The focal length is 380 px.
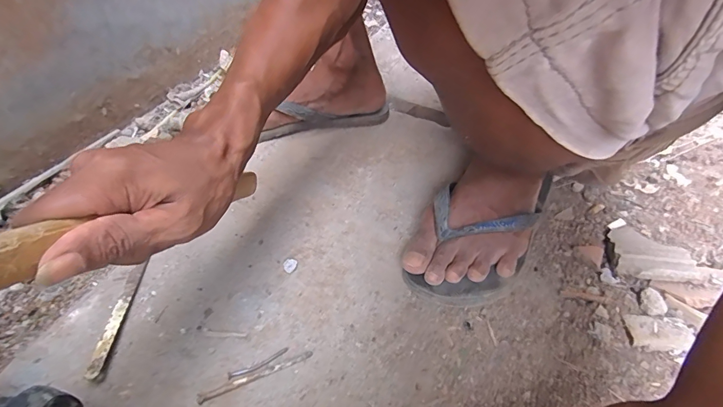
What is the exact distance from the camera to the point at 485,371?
0.333m

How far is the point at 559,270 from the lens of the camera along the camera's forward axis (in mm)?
413

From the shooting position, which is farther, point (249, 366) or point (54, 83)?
point (54, 83)

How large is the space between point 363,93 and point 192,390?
1.385ft

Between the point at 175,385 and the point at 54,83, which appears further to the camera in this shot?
the point at 54,83

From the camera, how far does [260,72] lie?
28.7 cm

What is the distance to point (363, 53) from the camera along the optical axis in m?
0.532

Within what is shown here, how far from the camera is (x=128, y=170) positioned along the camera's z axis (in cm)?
20.7

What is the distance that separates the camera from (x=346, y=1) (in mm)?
332

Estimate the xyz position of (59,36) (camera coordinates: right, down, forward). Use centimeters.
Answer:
(-34.7, -19.3, 44.1)

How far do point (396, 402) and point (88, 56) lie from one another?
534 mm

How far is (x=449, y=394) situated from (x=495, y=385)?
40mm

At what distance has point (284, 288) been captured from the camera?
1.252ft

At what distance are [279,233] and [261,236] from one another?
2.0 centimetres

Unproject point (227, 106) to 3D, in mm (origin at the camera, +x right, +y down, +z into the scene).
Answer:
(-95, -69, 273)

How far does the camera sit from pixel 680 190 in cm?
49.3

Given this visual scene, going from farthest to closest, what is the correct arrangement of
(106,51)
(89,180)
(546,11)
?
1. (106,51)
2. (89,180)
3. (546,11)

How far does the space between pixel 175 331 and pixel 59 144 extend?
0.319 m

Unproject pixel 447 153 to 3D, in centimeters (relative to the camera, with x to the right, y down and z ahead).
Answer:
(12.6, -7.4, 56.1)

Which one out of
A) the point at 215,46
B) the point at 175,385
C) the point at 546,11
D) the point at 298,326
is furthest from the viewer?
the point at 215,46

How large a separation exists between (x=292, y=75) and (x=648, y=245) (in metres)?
0.412

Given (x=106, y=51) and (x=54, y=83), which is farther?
(x=106, y=51)

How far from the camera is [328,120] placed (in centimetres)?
56.3
